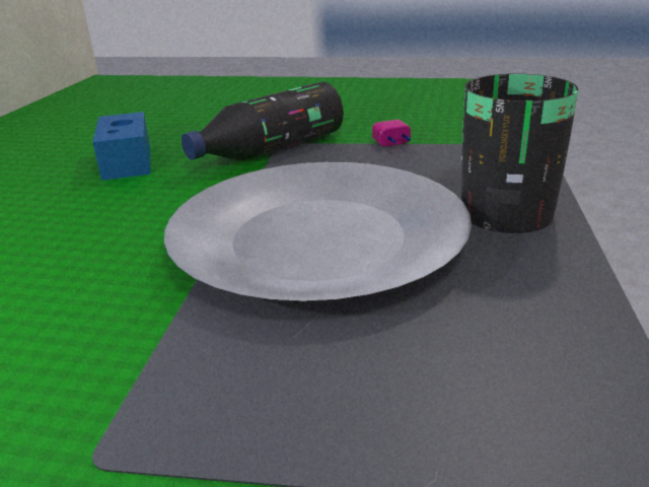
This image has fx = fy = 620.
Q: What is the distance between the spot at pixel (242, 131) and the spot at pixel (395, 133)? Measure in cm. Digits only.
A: 19
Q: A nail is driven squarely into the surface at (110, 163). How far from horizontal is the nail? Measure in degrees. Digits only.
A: 0
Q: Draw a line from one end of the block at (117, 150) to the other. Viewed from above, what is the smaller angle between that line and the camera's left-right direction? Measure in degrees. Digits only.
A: 76
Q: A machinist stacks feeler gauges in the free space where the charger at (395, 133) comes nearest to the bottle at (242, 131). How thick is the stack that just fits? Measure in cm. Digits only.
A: 4
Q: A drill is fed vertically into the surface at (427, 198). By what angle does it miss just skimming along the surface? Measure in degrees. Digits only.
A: 69
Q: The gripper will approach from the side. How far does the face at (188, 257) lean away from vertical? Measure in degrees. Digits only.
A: 69
